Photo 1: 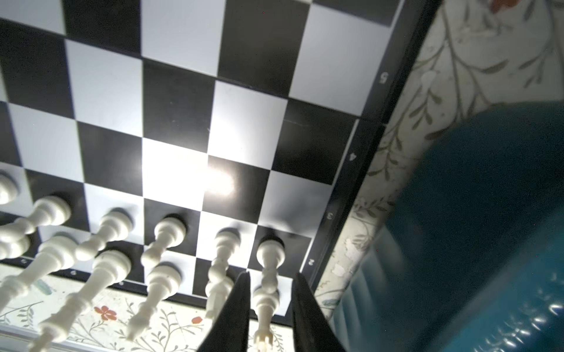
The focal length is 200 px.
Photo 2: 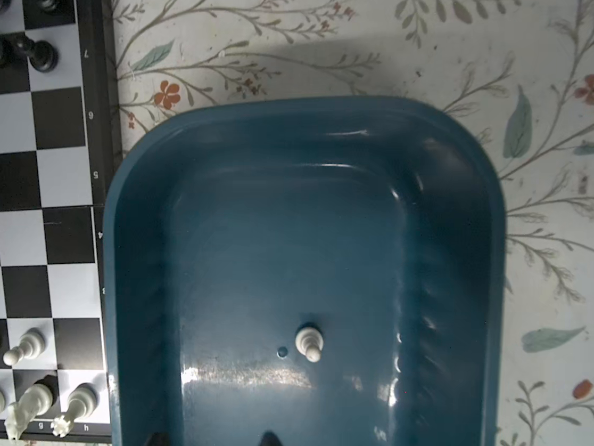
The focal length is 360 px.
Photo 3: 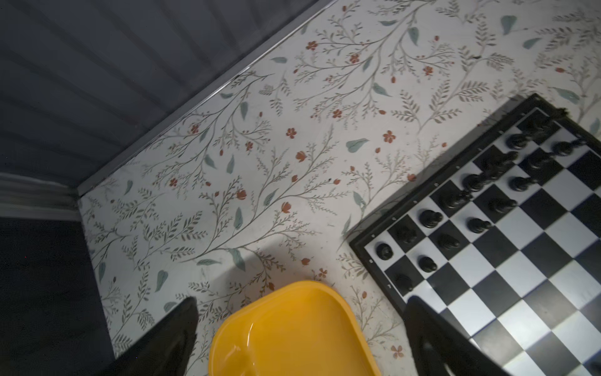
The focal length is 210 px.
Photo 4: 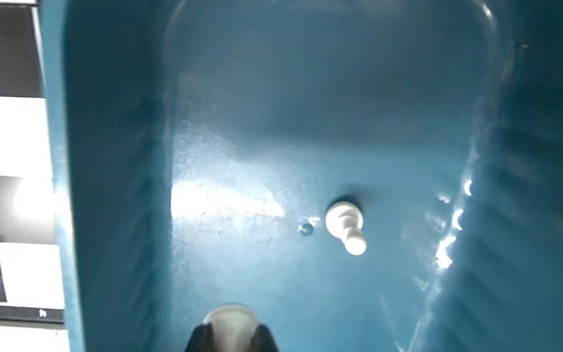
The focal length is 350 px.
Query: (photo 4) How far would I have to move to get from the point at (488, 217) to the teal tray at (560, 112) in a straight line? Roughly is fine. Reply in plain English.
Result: Close to 48 mm.
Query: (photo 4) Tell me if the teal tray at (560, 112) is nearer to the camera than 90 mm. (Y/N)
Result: N
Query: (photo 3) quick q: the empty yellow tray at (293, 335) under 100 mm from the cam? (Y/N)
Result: N
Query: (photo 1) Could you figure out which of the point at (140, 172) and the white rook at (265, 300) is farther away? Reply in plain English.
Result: Farther: the white rook at (265, 300)
